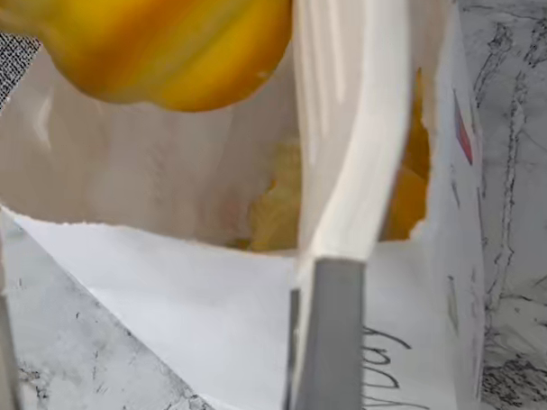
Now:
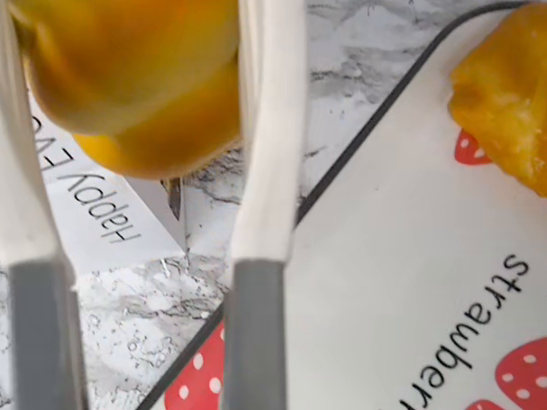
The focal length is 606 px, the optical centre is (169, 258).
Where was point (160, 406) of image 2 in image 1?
out of view
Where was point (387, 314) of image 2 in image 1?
out of view
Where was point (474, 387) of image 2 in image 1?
out of view
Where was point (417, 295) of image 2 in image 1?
out of view
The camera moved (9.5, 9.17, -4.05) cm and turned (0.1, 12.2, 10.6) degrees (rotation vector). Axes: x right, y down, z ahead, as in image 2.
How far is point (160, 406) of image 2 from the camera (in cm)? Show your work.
In image 1: out of view, so can't triangulate
Depth ~ 32.8 cm
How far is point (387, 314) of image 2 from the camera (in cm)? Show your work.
In image 1: out of view, so can't triangulate
Depth ~ 31.5 cm
